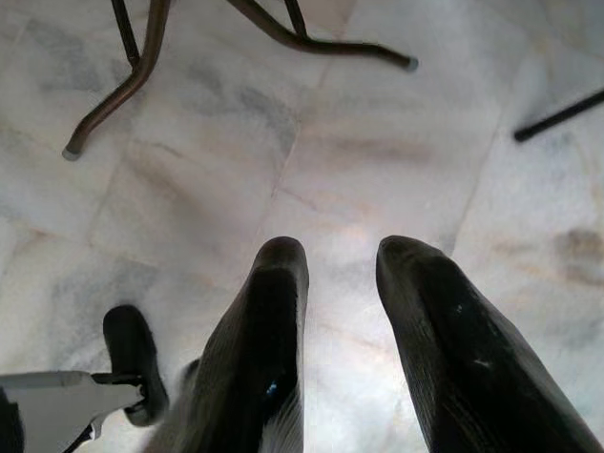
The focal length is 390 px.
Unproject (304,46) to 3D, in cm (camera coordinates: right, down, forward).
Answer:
(0.4, -25.5, 54.1)

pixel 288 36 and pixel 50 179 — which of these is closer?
pixel 288 36

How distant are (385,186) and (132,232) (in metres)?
0.453

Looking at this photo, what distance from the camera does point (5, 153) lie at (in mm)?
692

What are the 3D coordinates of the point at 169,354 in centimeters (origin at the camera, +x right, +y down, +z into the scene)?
(-22.5, 21.7, 65.3)

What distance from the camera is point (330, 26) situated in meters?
0.713

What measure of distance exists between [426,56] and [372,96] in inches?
5.29

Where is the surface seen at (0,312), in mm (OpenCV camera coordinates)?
(-516, 147, 658)

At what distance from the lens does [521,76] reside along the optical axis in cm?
73.0

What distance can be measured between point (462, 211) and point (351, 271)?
0.737 feet

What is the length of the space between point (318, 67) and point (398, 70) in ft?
0.485

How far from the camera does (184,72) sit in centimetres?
70.4

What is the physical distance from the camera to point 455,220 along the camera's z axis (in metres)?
0.680

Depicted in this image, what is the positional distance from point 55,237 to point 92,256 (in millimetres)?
73

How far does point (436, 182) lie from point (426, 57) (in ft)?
0.785

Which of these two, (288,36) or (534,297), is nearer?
(288,36)

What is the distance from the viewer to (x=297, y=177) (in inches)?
26.89

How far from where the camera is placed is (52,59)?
0.717 meters

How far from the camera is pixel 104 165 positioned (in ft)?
2.257

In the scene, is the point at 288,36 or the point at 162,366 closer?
the point at 288,36

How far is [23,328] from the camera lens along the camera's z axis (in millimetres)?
656
